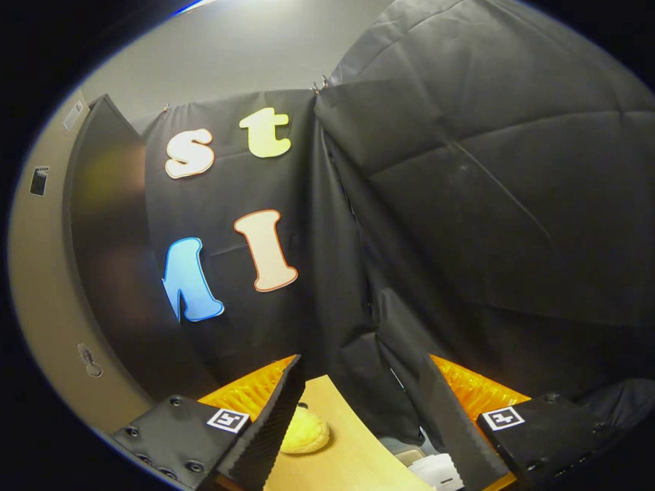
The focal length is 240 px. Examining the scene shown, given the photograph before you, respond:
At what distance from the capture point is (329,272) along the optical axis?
0.86 meters

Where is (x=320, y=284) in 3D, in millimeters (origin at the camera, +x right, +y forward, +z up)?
(-26, 863, -160)

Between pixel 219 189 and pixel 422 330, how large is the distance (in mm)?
849

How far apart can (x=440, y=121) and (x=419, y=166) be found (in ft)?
0.40

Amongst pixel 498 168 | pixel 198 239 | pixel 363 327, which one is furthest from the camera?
pixel 363 327

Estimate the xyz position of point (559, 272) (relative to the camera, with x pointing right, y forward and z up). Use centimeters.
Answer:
(31.6, 20.9, -3.6)

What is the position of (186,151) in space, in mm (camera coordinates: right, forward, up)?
(-506, 665, 373)

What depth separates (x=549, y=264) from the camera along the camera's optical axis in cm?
22.3

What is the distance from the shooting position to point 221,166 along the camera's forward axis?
733 mm

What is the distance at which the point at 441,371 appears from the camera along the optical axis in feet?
0.34

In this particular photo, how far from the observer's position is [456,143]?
33.1cm

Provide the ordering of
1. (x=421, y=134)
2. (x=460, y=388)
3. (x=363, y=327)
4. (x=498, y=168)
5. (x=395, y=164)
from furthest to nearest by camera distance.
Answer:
(x=363, y=327) → (x=395, y=164) → (x=421, y=134) → (x=498, y=168) → (x=460, y=388)

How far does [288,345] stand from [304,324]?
0.352 feet

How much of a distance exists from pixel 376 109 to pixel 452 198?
0.35 metres

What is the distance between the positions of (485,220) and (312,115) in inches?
34.65

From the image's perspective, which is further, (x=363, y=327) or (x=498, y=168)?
(x=363, y=327)

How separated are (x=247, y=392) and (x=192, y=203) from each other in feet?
2.46

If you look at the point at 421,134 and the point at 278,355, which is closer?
the point at 421,134

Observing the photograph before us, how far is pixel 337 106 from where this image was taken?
0.71 metres

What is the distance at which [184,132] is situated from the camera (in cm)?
65.8

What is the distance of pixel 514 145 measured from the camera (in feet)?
0.76

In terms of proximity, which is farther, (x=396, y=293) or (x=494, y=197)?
(x=396, y=293)

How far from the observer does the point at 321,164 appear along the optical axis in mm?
869
